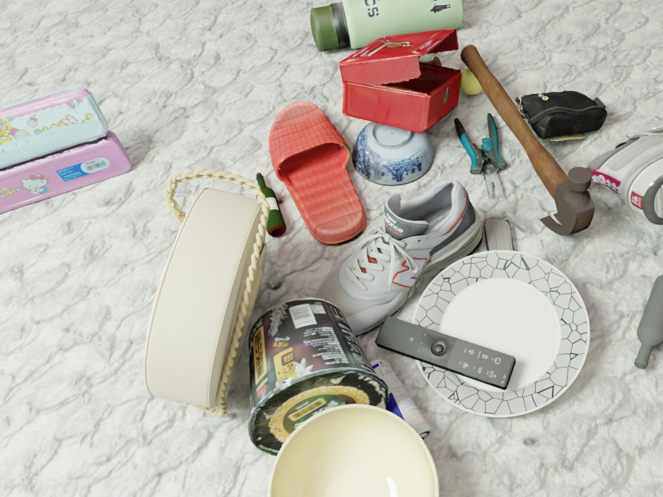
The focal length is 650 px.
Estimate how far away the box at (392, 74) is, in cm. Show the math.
Edge pixels: (341, 78), (461, 78)
Actual size parallel to the image plane ≈ 16.1 cm
Apparent size = 461 - 341 = 120 px
Depth = focal length · actual size / apparent size = 650 · 16.1 / 120 = 87.2 cm
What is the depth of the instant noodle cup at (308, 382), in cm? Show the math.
Edge pixels: (276, 306), (276, 454)
Actual size parallel to the image plane ≈ 14.9 cm
Apparent size = 454 - 306 = 148 px
Depth = focal length · actual size / apparent size = 650 · 14.9 / 148 = 65.4 cm
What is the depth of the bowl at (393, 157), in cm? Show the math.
Edge pixels: (352, 153), (434, 153)
Actual size parallel to the image plane ≈ 11.0 cm
Apparent size = 434 - 352 = 82 px
Depth = focal length · actual size / apparent size = 650 · 11.0 / 82 = 87.2 cm
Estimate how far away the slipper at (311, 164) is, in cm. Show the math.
Edge pixels: (283, 108), (357, 235)
Actual size parallel to the image plane ≈ 19.5 cm
Apparent size = √((357 - 283)² + (235 - 108)²) = 147 px
Depth = focal length · actual size / apparent size = 650 · 19.5 / 147 = 86.2 cm
